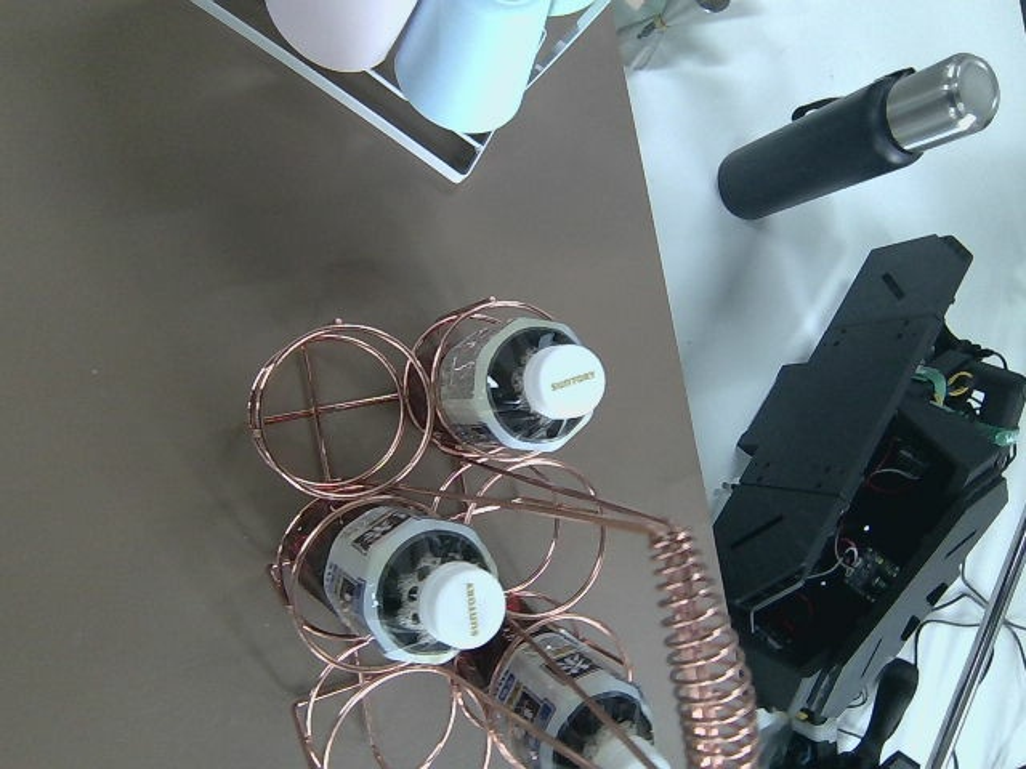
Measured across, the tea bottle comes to 2.7 in.
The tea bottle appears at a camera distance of 14.2 in.
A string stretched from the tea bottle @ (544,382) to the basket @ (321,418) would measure 7.0 in.
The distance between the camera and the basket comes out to 18.5 in.
